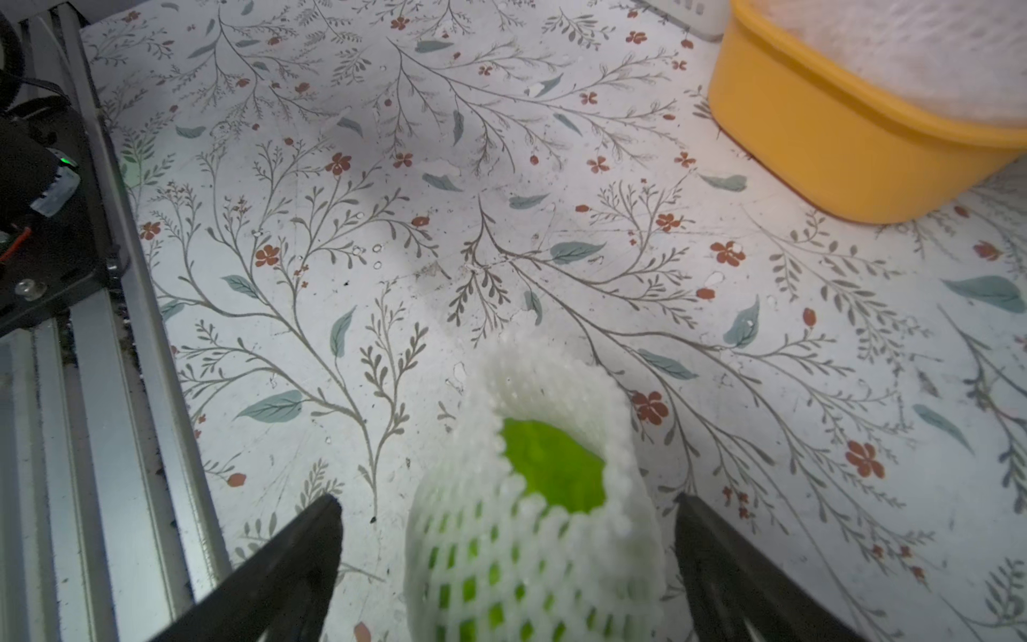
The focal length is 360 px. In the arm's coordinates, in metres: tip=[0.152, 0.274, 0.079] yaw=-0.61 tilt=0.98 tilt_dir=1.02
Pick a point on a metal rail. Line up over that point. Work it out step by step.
Metal rail: pixel (110, 360)
Spot straight below the gripper: (526, 523)
Gap right in the image: about -0.232 m
Gap up in the image: about 0.073 m
Image right, in the arm's axes = (cos(yaw), sin(yaw)) = (cos(-0.61), sin(-0.61)) = (0.820, -0.573)
Image up, in the arm's axes = (-sin(yaw), cos(yaw)) = (0.573, 0.820)
Move = gap right * image right + gap up * image up = -0.232 * (0.820, -0.573) + 0.073 * (0.573, 0.820) = (-0.148, 0.193) m
Goal = tip + move = (0.152, 0.274) + (-0.148, 0.193) = (0.004, 0.467) m
Distance to move = sqrt((-0.148)^2 + 0.193^2) = 0.243 m
Lined up to begin with (within 0.02 m)? 0.243 >= 0.02, so no
